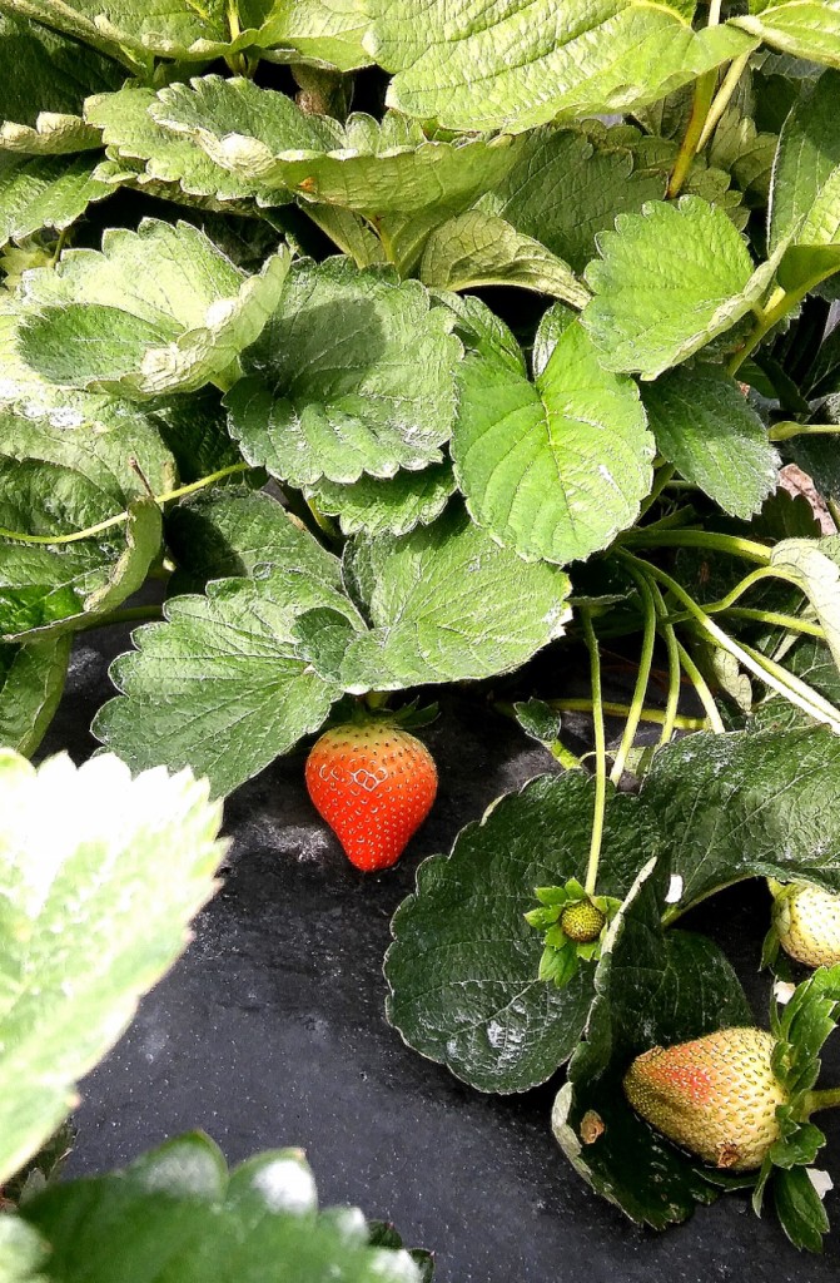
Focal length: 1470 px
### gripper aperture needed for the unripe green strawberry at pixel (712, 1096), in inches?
1.1in

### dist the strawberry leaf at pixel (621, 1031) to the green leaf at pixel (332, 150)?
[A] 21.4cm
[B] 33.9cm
A

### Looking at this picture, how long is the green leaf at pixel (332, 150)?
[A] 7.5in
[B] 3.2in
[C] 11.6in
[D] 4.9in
B

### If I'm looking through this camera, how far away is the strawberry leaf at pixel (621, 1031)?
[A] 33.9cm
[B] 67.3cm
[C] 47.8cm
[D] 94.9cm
A

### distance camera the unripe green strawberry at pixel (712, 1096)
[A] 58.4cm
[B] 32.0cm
B

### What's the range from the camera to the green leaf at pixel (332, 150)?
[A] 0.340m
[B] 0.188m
A

